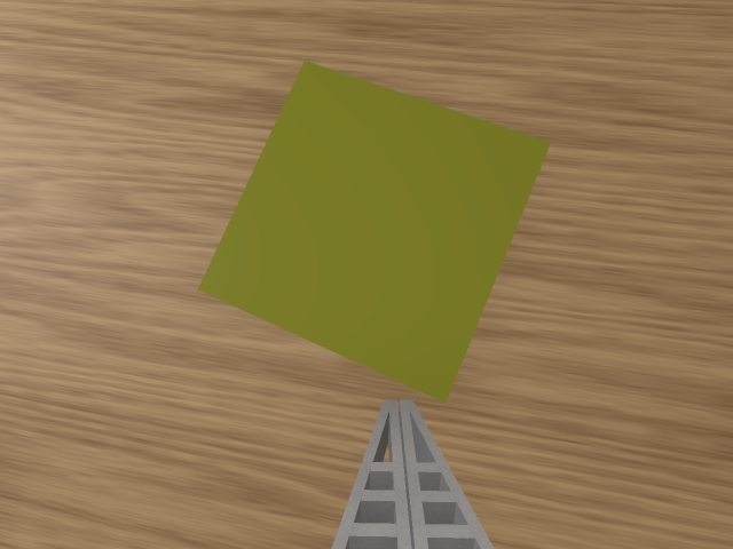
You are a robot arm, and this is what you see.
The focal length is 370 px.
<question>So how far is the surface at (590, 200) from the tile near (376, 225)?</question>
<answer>87 millimeters</answer>
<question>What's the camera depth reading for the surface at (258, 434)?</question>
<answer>152 millimeters</answer>
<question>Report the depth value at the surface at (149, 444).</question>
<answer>156 millimeters</answer>
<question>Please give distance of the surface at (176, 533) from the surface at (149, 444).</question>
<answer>37 millimeters</answer>
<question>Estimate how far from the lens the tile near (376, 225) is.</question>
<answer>148 millimeters</answer>
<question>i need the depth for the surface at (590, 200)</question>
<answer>149 millimeters</answer>
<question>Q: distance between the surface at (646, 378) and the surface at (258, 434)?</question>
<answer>152 millimeters</answer>
